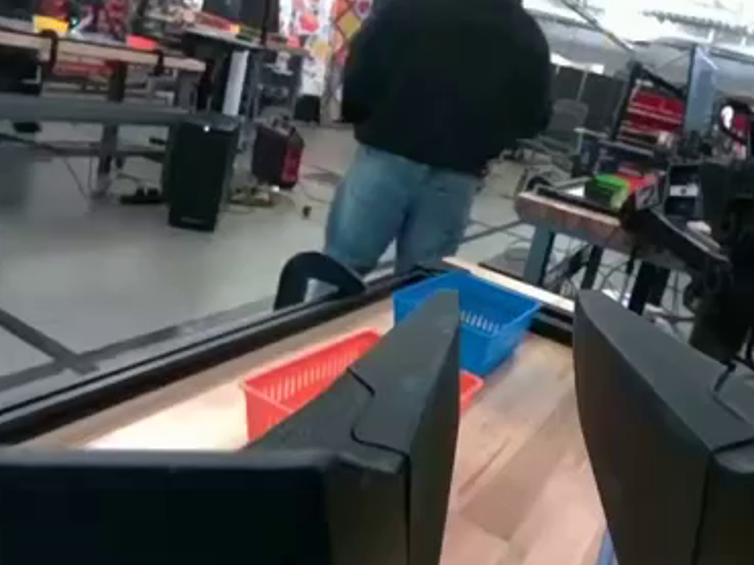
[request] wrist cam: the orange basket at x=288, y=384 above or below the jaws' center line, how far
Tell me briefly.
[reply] 21.8 centimetres down relative to the gripper axis.
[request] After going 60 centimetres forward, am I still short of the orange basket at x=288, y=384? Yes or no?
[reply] No
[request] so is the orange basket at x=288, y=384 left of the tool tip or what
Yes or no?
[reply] Yes
